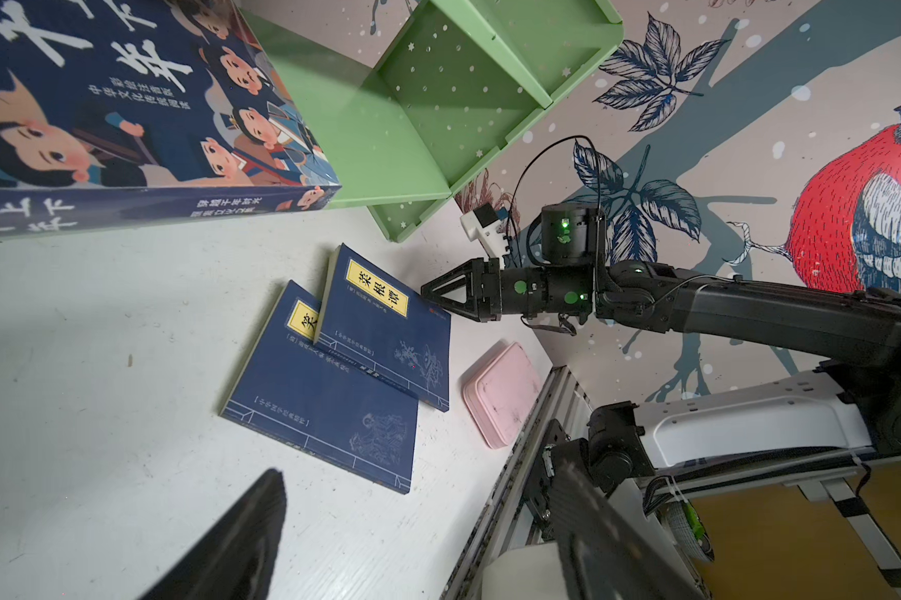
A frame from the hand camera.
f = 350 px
Give the pixel coordinates of the cartoon-cover book.
(86, 102)
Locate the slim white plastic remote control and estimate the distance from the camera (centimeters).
I can't find the slim white plastic remote control in this picture.
